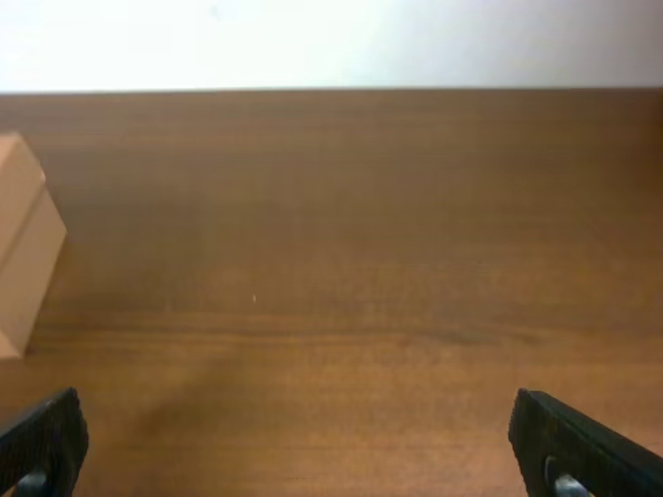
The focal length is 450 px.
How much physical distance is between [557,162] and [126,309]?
0.468 meters

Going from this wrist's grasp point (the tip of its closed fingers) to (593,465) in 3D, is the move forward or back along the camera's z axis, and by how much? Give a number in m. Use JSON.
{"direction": "back", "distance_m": 0.021}

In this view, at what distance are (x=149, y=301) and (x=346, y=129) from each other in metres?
0.321

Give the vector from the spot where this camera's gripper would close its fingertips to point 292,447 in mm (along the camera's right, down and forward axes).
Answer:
(-17, 85, 173)

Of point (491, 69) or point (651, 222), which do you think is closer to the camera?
point (651, 222)

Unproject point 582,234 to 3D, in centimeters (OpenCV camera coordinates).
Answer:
(22.9, -1.3, 42.6)

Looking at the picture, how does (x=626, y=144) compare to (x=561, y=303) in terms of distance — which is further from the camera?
(x=626, y=144)

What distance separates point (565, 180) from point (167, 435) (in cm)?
45.0

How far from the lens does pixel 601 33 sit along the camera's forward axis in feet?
2.019

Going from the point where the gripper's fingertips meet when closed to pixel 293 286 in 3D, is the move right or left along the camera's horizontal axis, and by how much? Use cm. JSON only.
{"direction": "left", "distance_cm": 2.5}

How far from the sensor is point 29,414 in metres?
0.074

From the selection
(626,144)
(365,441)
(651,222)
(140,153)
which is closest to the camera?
(365,441)

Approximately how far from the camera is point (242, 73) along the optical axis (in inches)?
23.77

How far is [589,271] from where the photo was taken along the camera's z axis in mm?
390

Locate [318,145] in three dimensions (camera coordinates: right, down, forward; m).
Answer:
(-0.016, -0.119, 0.519)

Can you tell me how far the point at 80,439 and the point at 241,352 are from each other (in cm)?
22.5

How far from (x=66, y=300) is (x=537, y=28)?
63.8cm

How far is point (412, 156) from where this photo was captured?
50.9 centimetres

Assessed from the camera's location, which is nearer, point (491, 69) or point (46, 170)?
point (46, 170)

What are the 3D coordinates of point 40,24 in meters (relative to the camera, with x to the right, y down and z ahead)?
(-0.366, -0.283, 0.534)

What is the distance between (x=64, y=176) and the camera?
45.4 cm

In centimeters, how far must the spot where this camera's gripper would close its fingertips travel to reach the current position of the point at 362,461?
19.5

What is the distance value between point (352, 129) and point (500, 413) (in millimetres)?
368

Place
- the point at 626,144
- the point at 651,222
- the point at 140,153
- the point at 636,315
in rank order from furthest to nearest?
1. the point at 626,144
2. the point at 140,153
3. the point at 651,222
4. the point at 636,315

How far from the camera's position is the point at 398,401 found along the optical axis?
294 mm

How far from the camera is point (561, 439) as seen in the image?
0.081m

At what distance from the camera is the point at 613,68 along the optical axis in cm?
65.1
